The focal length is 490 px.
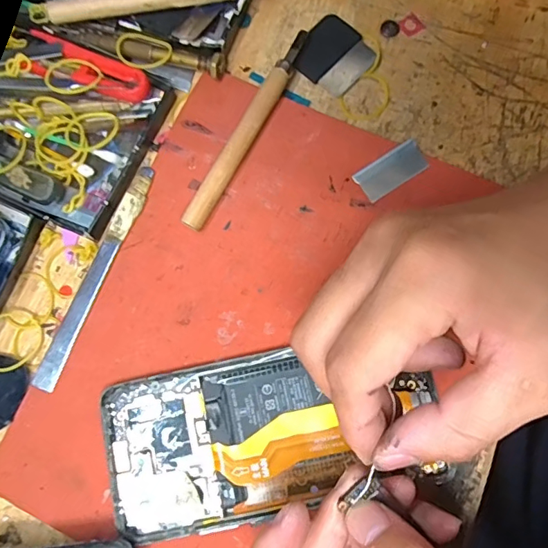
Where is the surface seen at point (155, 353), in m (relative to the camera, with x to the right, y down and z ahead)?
(-0.061, 0.041, 0.252)

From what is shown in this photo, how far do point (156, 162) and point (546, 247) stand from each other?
196 millimetres

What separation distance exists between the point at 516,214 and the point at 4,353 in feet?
0.82

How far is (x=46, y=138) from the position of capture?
270mm

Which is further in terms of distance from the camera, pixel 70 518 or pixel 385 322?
pixel 70 518

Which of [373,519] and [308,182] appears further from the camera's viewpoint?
[308,182]

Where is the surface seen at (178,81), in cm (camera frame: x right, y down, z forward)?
(-5.4, -11.0, 28.1)

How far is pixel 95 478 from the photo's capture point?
0.792 ft

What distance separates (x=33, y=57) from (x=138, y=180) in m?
0.09

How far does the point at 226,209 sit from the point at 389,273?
0.13 m

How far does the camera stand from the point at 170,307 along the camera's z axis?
25.6 centimetres

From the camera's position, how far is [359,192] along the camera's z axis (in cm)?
26.1

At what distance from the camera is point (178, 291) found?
0.26 metres

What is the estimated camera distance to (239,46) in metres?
0.28

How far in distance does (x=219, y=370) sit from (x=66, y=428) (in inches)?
3.25

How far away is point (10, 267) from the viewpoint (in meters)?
0.27

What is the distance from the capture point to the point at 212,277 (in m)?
0.26

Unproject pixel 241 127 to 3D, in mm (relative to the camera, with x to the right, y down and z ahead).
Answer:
(-17, -77, 259)

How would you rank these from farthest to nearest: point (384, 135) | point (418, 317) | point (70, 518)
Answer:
point (384, 135) → point (70, 518) → point (418, 317)

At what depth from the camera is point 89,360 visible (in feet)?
0.83

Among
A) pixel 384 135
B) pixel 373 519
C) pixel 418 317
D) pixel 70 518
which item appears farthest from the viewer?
pixel 384 135

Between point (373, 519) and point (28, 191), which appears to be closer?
point (373, 519)
